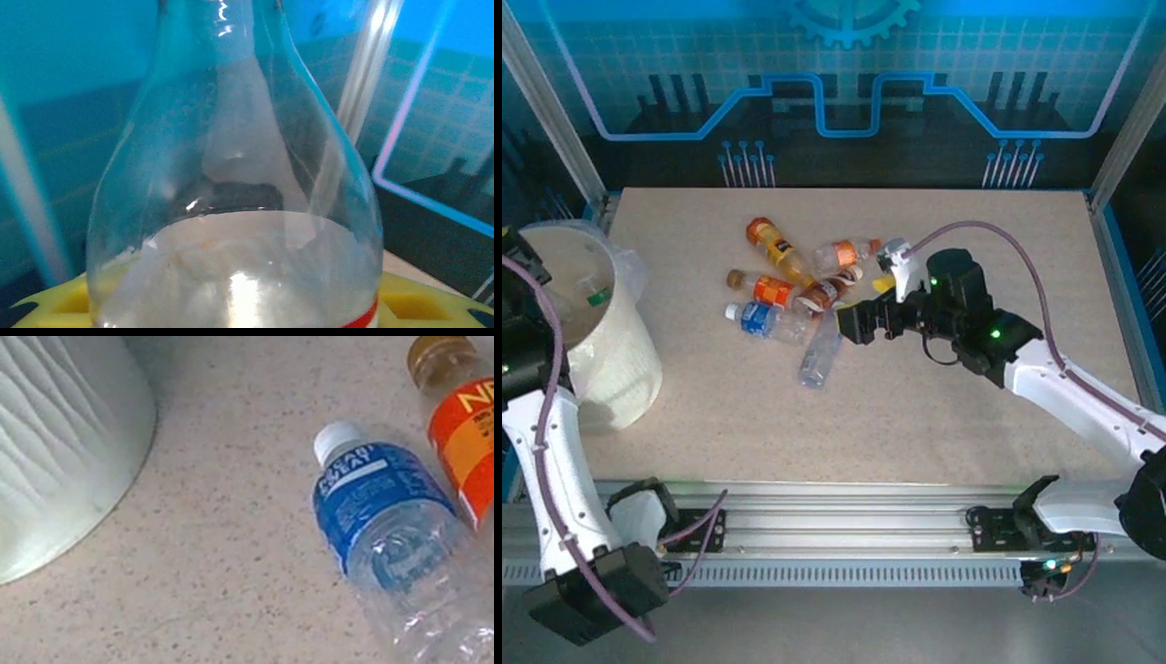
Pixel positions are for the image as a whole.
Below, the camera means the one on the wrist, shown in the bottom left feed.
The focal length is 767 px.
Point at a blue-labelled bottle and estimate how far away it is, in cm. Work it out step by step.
Location: (383, 520)
Edges: (356, 588), (462, 522)
Apparent size = sqrt((462 - 356)^2 + (588 - 522)^2) = 125 px
Real size ≈ 5.8 cm
Distance from the camera = focal length * real size / apparent size = 767 * 5.8 / 125 = 35.6 cm
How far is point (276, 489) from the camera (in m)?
0.475
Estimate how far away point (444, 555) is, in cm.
34.3
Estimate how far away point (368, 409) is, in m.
0.490
